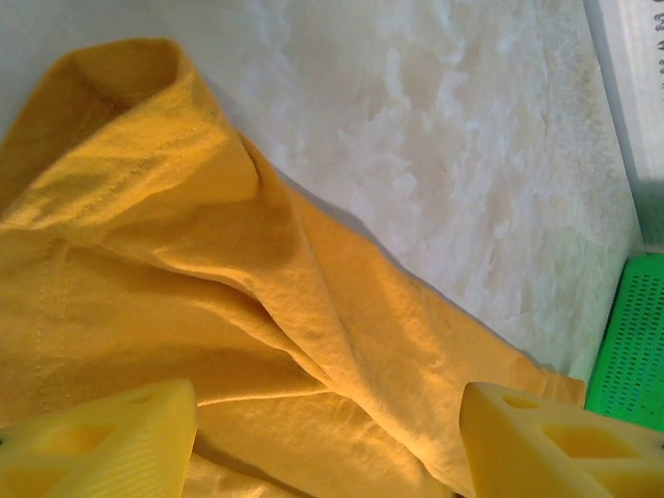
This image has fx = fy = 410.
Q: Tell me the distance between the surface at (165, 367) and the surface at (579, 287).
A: 49.9 cm
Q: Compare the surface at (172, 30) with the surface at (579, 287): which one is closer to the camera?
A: the surface at (172, 30)
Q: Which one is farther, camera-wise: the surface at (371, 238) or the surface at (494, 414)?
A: the surface at (371, 238)
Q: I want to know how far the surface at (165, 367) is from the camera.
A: 15.4 cm
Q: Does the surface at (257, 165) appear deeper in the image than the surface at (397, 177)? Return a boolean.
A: false
